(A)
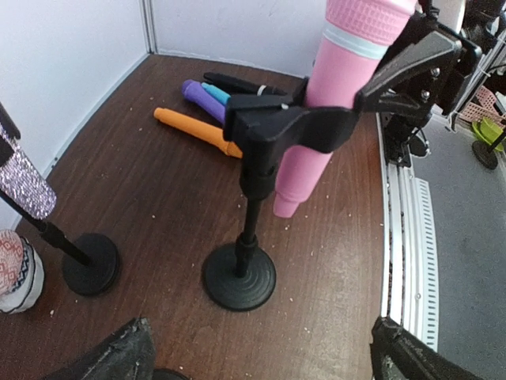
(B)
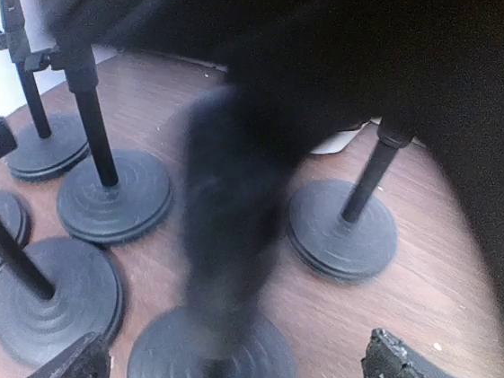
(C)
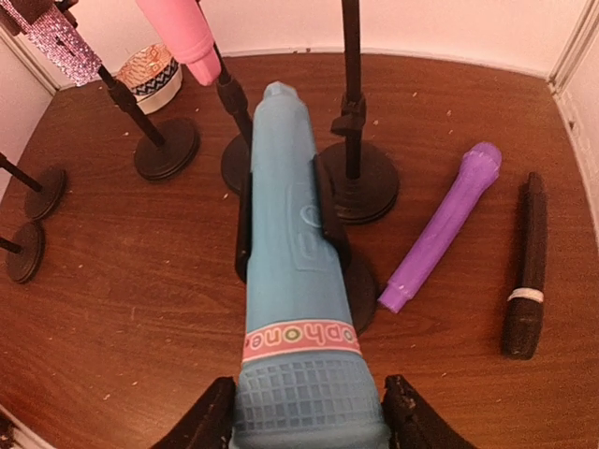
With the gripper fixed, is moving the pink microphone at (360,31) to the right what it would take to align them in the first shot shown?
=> nope
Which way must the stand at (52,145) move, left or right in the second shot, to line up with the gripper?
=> right
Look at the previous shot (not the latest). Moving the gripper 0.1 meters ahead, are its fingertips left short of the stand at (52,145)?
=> yep
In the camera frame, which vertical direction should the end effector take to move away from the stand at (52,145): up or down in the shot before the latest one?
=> down
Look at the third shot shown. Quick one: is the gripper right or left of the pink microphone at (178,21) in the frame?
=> right
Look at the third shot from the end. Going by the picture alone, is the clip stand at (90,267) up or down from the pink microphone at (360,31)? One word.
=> down
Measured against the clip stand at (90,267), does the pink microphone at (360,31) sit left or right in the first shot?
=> right
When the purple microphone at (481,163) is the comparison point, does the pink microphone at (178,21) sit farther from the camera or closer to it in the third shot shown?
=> closer
